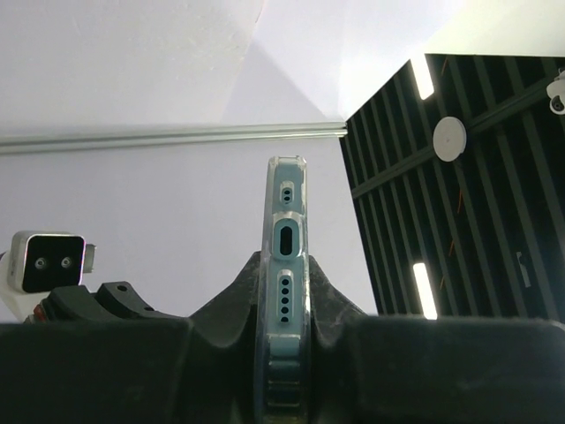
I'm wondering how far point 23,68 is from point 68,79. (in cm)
Roughly 6.5 centimetres.

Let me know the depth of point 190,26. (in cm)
Estimated at 56.7 centimetres.

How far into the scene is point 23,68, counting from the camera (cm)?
About 58.0 centimetres from the camera.

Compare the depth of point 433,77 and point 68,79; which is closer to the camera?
Point 68,79 is the nearer one.

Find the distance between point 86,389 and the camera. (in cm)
Roughly 3.1 centimetres from the viewpoint.

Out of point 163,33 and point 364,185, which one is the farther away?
Looks like point 364,185.

